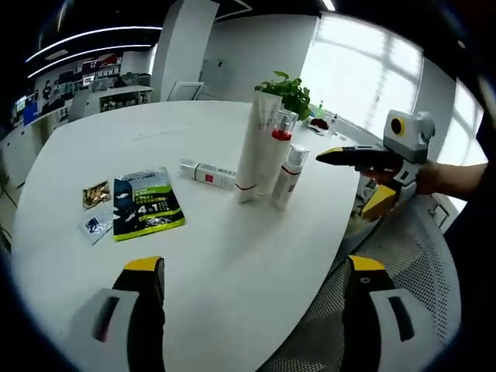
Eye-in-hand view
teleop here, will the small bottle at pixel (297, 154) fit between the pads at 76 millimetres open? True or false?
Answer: True.
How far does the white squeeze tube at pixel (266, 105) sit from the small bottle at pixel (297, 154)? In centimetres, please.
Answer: Approximately 9.0 centimetres.
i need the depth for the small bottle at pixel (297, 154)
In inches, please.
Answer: That's 9.7 inches.
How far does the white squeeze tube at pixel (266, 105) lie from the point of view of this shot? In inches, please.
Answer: The camera is 8.1 inches from the white squeeze tube at pixel (266, 105).
